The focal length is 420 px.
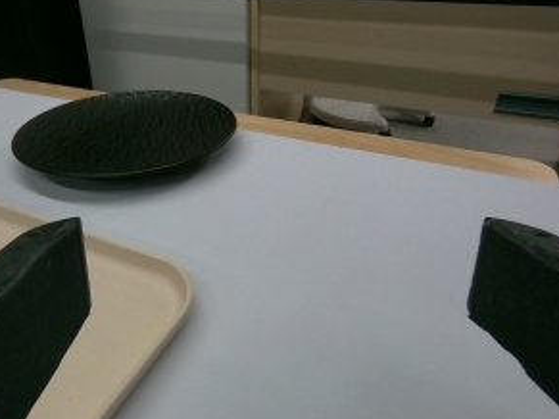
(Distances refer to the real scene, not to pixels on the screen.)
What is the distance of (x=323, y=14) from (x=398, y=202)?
1137mm

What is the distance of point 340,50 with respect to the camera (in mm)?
1337

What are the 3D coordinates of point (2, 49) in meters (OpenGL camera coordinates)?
(-0.809, 0.471, -1.143)

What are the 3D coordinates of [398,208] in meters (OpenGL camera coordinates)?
(0.088, 0.001, -0.321)

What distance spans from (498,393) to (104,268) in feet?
0.71

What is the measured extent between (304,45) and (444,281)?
1255 mm

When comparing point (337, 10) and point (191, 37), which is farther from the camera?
point (191, 37)

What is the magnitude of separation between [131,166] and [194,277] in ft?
0.47

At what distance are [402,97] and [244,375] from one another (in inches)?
51.64

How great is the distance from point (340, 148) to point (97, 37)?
157.8 centimetres

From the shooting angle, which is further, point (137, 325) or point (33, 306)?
point (137, 325)

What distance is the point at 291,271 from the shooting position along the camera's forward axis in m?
0.26

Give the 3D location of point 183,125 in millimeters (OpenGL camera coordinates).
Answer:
(-98, 85, -417)

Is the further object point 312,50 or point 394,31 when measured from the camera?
point 312,50

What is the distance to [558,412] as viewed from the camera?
7.44 inches

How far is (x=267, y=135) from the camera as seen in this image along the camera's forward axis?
1.407ft

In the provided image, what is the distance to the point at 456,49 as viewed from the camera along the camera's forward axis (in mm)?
1240

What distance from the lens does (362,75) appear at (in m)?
1.36

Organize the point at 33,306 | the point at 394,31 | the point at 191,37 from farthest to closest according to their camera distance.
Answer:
the point at 191,37
the point at 394,31
the point at 33,306

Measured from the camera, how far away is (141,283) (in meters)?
0.24

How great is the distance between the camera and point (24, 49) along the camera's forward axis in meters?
1.20

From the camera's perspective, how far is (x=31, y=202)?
1.014 ft

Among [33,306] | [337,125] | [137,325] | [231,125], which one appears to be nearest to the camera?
[33,306]
